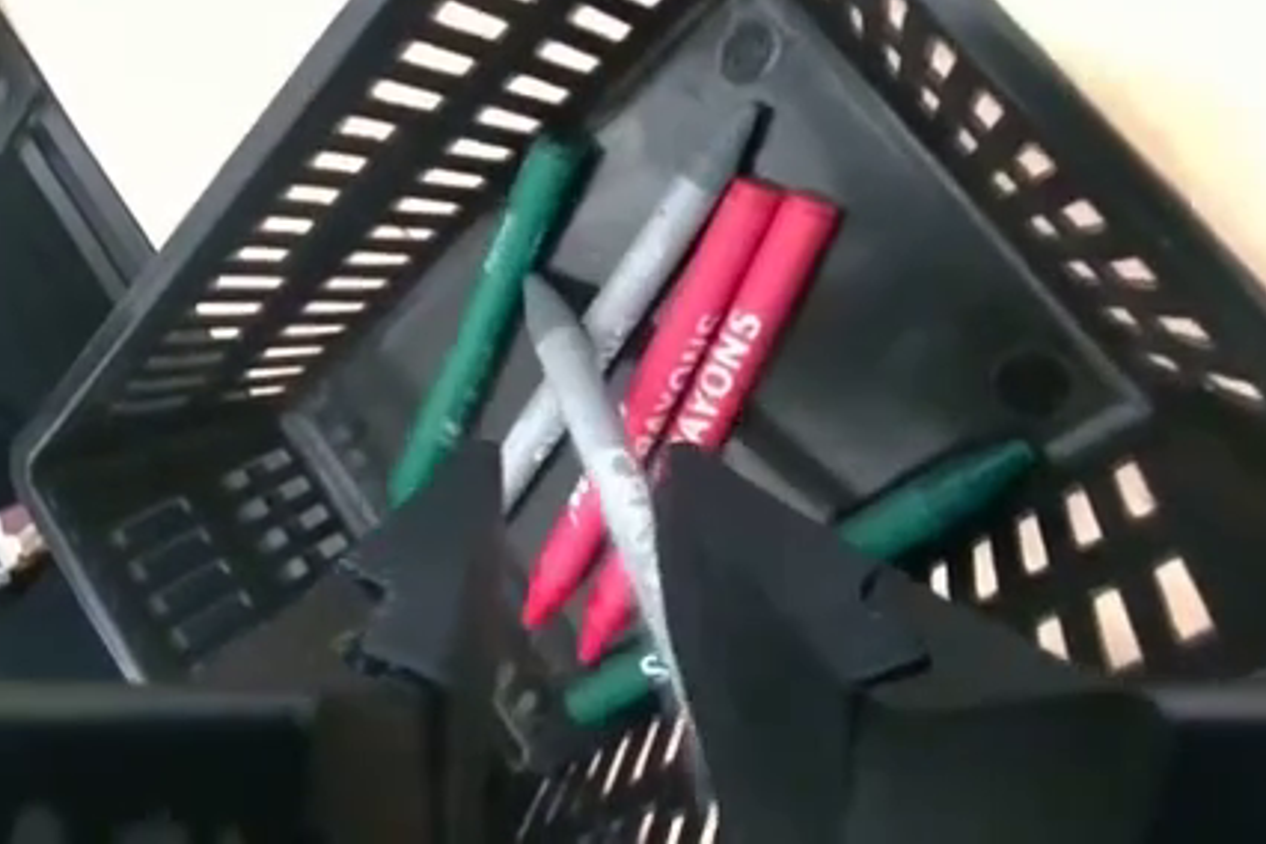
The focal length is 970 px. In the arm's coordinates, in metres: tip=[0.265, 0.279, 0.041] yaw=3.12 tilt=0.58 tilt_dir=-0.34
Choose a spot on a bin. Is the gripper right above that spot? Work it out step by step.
Bin: pixel (361, 221)
Where the gripper would land: (725, 389)
Error right in the image ≈ -0.054 m
Error up in the image ≈ 0.025 m
Image right, in the arm's axes = (cos(yaw), sin(yaw)) = (cos(3.12), sin(3.12)) = (-1.000, 0.022)
Image up, in the arm's axes = (-sin(yaw), cos(yaw)) = (-0.022, -1.000)
Move = error right × image right + error up × image up = -0.054 × (-1.000, 0.022) + 0.025 × (-0.022, -1.000) = (0.053, -0.026) m
New position = tip + move = (0.265, 0.279) + (0.053, -0.026) = (0.318, 0.253) m
Length of the move = √(0.053² + (-0.026)²) = 0.059 m
Lined up (within 0.02 m)? 0.059 ≥ 0.02, so no
